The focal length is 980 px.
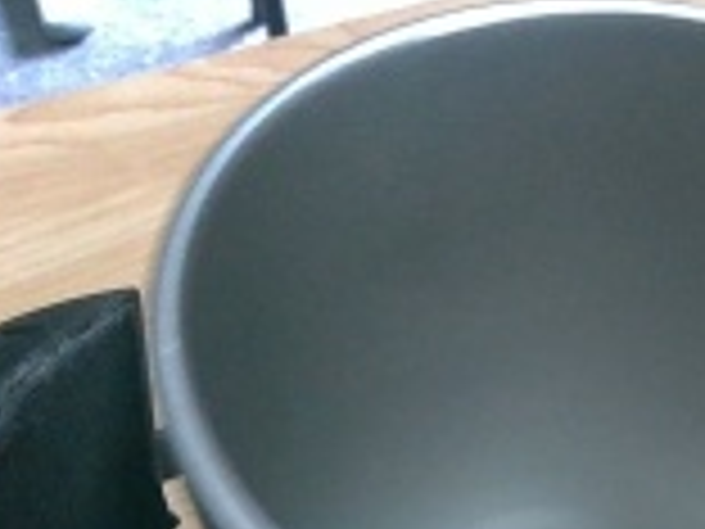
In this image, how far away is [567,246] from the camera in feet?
0.428

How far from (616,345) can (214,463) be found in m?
0.082

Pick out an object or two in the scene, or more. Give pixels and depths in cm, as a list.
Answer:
- cup (657, 413): 14.1 cm

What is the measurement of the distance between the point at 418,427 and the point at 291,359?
33 mm

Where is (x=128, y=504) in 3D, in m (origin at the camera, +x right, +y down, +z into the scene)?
(-0.018, 0.020, 0.086)

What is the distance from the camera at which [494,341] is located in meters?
0.138

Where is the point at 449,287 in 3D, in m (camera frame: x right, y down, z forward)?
(0.013, 0.003, 0.131)

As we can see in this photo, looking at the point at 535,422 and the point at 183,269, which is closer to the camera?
the point at 183,269

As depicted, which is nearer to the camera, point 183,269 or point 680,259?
point 183,269

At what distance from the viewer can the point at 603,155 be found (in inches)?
4.82

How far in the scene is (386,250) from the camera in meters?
0.123

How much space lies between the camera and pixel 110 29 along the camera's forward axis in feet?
4.919

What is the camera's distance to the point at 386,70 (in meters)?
0.110

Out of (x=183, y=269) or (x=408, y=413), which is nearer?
(x=183, y=269)

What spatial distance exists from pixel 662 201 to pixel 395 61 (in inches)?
1.59

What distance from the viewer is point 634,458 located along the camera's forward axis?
146mm

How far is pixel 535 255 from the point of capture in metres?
0.131
